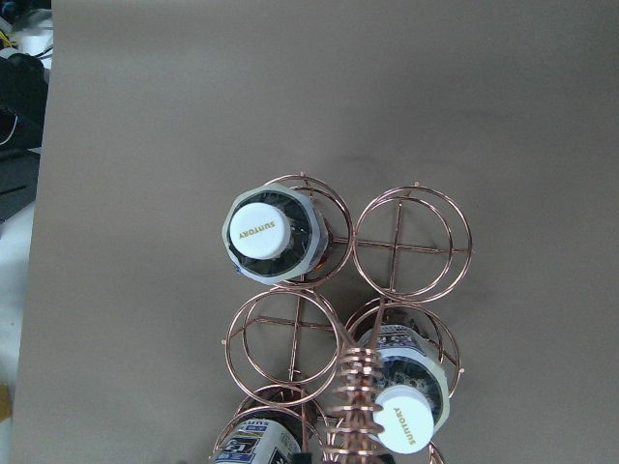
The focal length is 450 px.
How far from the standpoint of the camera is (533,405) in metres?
0.43

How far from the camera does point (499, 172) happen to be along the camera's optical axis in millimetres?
443

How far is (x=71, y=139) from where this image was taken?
477 mm

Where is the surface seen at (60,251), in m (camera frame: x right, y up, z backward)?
(-0.263, -0.018, -0.473)

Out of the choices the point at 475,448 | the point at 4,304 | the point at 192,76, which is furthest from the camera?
the point at 4,304

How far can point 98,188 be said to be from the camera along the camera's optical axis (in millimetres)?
473

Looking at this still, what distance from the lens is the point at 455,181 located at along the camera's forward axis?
0.45 meters

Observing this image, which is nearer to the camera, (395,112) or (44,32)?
(395,112)

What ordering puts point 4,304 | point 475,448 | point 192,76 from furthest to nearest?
point 4,304 → point 192,76 → point 475,448

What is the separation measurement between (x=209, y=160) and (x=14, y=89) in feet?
0.76

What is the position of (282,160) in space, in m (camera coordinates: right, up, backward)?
(-0.028, 0.075, -0.460)

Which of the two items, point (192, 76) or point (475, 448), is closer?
point (475, 448)

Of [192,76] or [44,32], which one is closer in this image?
[192,76]

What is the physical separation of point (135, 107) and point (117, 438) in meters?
0.34

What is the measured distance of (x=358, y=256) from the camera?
1.474 feet

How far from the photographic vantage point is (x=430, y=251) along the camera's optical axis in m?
0.44

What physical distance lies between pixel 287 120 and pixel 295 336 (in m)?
0.22

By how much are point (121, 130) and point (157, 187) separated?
7.3 cm

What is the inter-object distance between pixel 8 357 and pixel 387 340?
1.669ft

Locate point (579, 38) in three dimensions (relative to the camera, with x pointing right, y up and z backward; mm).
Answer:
(267, 194, -442)

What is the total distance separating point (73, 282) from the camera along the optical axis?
471 mm

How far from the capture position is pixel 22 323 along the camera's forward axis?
1.551 feet

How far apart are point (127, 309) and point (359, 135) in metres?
0.30
